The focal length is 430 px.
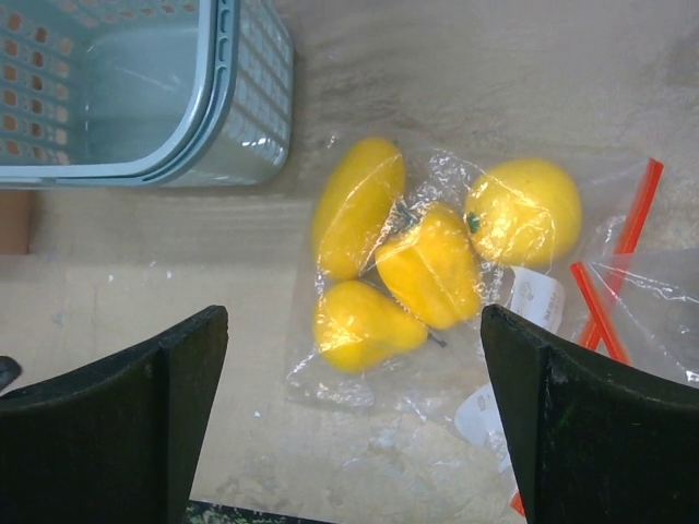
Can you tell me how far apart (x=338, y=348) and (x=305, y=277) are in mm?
98

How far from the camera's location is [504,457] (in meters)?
0.286

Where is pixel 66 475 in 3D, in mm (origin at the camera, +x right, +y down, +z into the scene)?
(-46, 33, 68)

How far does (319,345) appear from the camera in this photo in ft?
1.085

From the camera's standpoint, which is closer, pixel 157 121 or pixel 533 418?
pixel 533 418

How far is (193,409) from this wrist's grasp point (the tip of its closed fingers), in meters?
0.059

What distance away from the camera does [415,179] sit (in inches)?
13.88

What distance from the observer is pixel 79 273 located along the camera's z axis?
0.459 meters

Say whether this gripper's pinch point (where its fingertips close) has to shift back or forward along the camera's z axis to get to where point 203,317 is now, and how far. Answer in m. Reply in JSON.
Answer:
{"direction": "back", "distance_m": 0.019}

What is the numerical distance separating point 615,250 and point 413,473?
0.251m

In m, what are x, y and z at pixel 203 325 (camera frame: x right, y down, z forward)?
(-0.045, 0.017, 0.126)

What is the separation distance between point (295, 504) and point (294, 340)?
0.161 metres

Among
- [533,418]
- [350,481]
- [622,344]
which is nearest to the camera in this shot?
[533,418]

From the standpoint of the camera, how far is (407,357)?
1.239ft

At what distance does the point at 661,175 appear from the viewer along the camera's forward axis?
1.081 ft

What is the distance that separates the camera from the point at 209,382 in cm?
13.1

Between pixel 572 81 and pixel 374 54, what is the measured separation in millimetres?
168

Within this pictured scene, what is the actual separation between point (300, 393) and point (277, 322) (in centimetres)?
7.0

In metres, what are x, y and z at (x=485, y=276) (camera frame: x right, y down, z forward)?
(0.092, 0.006, 0.307)

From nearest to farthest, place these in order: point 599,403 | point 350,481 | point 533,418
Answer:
point 599,403, point 533,418, point 350,481

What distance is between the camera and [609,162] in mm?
337

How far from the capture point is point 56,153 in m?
0.422

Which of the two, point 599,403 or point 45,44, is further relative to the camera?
point 45,44

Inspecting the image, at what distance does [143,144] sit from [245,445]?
32.0cm

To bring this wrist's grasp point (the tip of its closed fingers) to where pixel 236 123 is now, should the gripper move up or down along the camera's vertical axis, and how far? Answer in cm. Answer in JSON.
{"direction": "up", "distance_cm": 11.0}

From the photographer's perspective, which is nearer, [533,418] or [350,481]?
[533,418]

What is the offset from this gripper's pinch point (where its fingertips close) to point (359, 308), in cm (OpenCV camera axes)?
(0.3, 1.5, 17.4)
